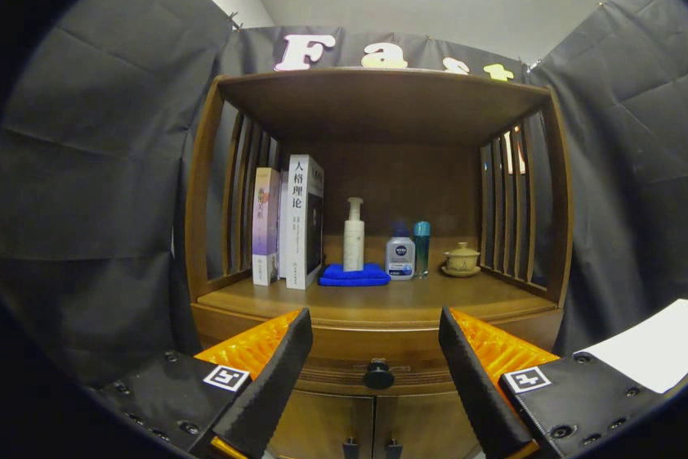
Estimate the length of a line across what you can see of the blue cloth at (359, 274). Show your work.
True size ≈ 12.3 cm
Edge pixels: (322, 274), (387, 274)
Size in pixels = 387 − 322 = 65 px
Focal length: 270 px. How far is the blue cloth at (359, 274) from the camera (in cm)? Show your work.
Depth = focal length × true size ÷ size in pixels = 270 × 12.3 ÷ 65 = 51.1 cm
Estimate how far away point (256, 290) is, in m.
0.395
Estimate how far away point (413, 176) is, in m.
0.682
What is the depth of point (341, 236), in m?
0.651
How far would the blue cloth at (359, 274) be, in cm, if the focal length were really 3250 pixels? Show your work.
Depth = focal length × true size ÷ size in pixels = 3250 × 12.3 ÷ 65 = 615.0 cm
